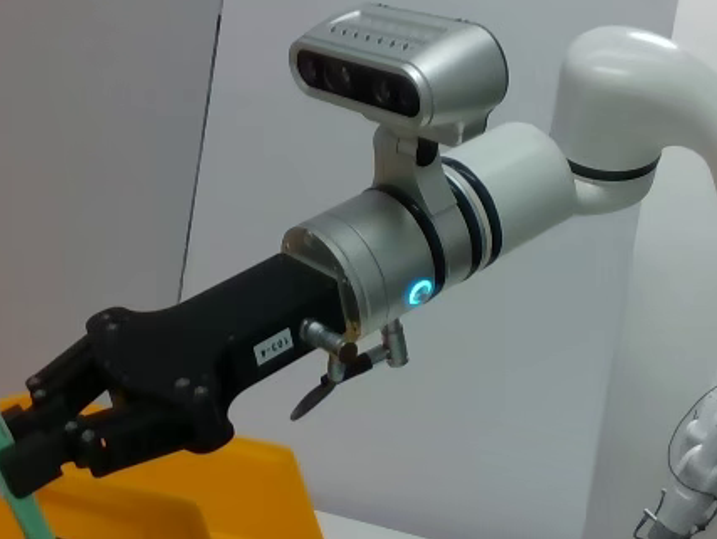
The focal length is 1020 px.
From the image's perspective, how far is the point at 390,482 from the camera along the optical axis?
92.5 centimetres

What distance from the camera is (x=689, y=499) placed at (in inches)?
77.67

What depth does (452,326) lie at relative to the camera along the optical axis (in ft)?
2.971

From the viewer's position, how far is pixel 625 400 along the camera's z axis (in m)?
2.559

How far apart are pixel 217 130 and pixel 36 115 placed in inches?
10.13

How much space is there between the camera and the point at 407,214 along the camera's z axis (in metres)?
0.463

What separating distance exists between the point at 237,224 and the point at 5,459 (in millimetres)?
590

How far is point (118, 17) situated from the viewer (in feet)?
2.598

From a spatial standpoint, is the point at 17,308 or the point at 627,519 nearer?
the point at 17,308

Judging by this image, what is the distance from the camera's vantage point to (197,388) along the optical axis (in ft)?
1.297

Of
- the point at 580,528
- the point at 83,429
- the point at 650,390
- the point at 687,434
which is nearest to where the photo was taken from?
the point at 83,429

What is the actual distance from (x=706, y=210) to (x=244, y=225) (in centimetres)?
180.0

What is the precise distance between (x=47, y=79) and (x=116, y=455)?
0.408 metres

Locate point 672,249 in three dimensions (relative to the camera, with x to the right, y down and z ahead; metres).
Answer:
(0.767, -0.049, 2.511)

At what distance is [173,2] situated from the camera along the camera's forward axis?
0.865m

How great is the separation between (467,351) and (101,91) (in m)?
0.378

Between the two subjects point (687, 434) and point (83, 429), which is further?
point (687, 434)

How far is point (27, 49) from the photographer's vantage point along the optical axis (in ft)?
2.275

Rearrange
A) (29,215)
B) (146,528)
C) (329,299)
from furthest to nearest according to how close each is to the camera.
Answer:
(29,215)
(146,528)
(329,299)

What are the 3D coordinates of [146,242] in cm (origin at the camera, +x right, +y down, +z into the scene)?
(-18.4, -2.3, 89.4)

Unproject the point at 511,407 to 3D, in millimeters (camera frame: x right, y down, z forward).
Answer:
(134, 121, 895)

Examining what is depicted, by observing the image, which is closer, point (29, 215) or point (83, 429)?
point (83, 429)

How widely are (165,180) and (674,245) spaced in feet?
6.103
